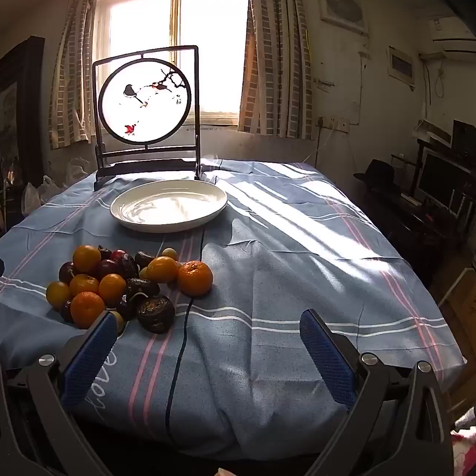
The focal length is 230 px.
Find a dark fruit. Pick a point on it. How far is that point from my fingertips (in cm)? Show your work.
Where the fingertips would meet: pixel (211, 310), depth ≈ 12.9 cm
Dark fruit: pixel (156, 313), depth ≈ 23.2 cm
Forward = object depth - fingertip depth = 23.2 - 12.9 = 10.3 cm
Right of the fingertips ≈ -5.9 cm
Down from the fingertips ≈ 3.4 cm
Distance = sqrt(forward^2 + right^2 + down^2) = sqrt(10.3^2 + (-5.9)^2 + 3.4^2) = 12.3 cm
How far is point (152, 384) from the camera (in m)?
0.173
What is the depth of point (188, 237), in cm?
41.0
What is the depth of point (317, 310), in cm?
25.2
